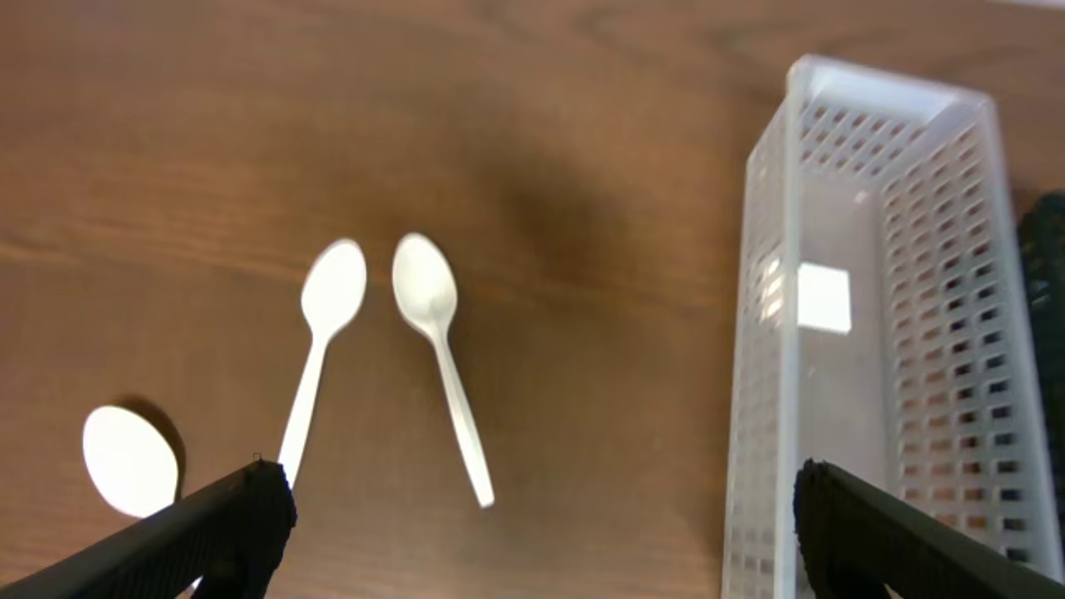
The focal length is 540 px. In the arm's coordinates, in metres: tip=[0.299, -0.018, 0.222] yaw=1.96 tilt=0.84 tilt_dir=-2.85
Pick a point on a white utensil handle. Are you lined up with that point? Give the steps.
White utensil handle: pixel (471, 450)
Where the gripper would land, going straight down: (489, 508)
Error right in the image: about -0.013 m
Error up in the image: about 0.032 m
Image right, in the arm's axes = (cos(yaw), sin(yaw)) = (cos(1.96), sin(1.96)) = (-0.379, 0.925)
Image up, in the arm's axes = (-sin(yaw), cos(yaw)) = (-0.925, -0.379)
Move = error right * image right + error up * image up = -0.013 * (-0.379, 0.925) + 0.032 * (-0.925, -0.379) = (-0.025, -0.024) m
Target = tip + move = (0.299, -0.018) + (-0.025, -0.024) = (0.274, -0.042) m
Distance to move = sqrt((-0.025)^2 + (-0.024)^2) = 0.035 m
Lined up (within 0.02 m)? 0.035 >= 0.02, so no
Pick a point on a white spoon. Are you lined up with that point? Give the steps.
White spoon: pixel (423, 282)
Where the gripper would land, going straight down: (489, 508)
Error right in the image: about -0.049 m
Error up in the image: about 0.137 m
Image right, in the arm's axes = (cos(yaw), sin(yaw)) = (cos(1.96), sin(1.96)) = (-0.379, 0.925)
Image up, in the arm's axes = (-sin(yaw), cos(yaw)) = (-0.925, -0.379)
Move = error right * image right + error up * image up = -0.049 * (-0.379, 0.925) + 0.137 * (-0.925, -0.379) = (-0.108, -0.097) m
Target = tip + move = (0.299, -0.018) + (-0.108, -0.097) = (0.191, -0.115) m
Distance to move = sqrt((-0.108)^2 + (-0.097)^2) = 0.145 m
Lined up (within 0.02 m)? 0.145 >= 0.02, so no
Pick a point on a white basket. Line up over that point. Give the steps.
White basket: pixel (886, 373)
Where the gripper would land, going straight down: (489, 508)
Error right in the image: about 0.262 m
Error up in the image: about 0.086 m
Image right, in the arm's axes = (cos(yaw), sin(yaw)) = (cos(1.96), sin(1.96)) = (-0.379, 0.925)
Image up, in the arm's axes = (-sin(yaw), cos(yaw)) = (-0.925, -0.379)
Move = error right * image right + error up * image up = 0.262 * (-0.379, 0.925) + 0.086 * (-0.925, -0.379) = (-0.179, 0.210) m
Target = tip + move = (0.299, -0.018) + (-0.179, 0.210) = (0.120, 0.192) m
Distance to move = sqrt((-0.179)^2 + 0.210^2) = 0.276 m
Lined up before the move (within 0.02 m)? 0.276 >= 0.02, so no
